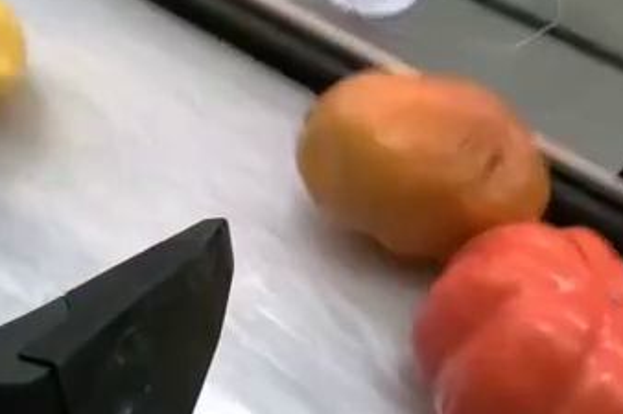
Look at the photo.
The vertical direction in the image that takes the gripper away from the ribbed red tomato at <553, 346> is up.
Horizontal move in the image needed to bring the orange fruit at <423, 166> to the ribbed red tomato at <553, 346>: right.
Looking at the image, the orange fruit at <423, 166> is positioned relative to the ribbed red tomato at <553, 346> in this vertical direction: up.
